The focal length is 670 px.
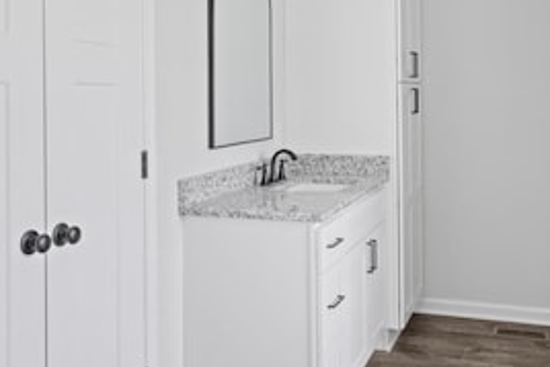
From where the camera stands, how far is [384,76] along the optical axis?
3.37 meters

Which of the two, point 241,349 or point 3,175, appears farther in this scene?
point 241,349

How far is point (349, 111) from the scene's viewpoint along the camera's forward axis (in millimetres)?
3466

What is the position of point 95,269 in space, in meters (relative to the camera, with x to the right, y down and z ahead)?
(-0.54, 0.25, 2.16)

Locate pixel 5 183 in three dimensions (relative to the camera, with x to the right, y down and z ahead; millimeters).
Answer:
(-681, -8, 1791)

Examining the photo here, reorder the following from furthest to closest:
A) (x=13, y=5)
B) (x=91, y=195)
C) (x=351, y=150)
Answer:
(x=351, y=150) → (x=91, y=195) → (x=13, y=5)

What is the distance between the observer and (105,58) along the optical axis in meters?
2.13

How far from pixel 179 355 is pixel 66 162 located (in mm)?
997

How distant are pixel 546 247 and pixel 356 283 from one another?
1.45 m

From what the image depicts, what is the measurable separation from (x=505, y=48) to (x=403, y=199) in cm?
110

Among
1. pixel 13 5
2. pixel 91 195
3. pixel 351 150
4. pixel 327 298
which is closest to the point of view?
pixel 13 5

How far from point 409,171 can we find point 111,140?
1.92 metres

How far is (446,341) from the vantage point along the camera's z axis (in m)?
3.65

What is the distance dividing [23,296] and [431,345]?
233cm

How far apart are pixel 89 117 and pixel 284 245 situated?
0.84m

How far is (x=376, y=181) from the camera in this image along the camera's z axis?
339 centimetres

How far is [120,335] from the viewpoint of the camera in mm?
2298

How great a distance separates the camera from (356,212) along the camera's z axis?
290 cm

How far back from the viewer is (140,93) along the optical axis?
2.29 meters

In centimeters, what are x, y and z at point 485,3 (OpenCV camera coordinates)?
(123, -105, 374)

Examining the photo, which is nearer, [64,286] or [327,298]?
[64,286]

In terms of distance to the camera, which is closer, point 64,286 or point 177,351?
point 64,286

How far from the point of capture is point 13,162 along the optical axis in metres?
1.81
